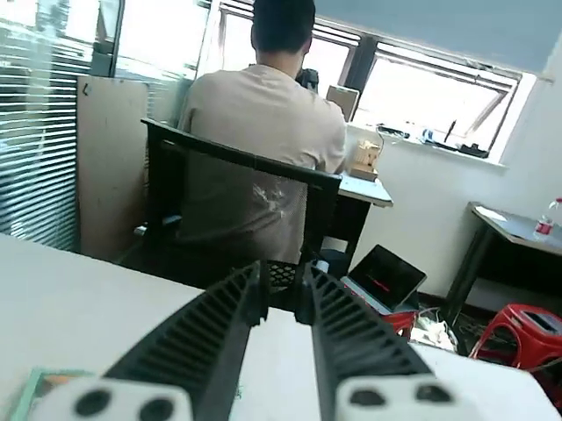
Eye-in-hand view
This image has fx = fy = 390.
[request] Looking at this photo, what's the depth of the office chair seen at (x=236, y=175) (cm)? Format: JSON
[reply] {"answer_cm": 95}
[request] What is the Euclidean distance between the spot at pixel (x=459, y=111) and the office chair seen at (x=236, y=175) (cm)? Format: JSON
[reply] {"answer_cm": 192}
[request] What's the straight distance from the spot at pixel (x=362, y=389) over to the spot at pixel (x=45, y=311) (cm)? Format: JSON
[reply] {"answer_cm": 57}
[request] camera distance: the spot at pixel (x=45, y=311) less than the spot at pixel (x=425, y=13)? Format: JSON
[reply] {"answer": true}
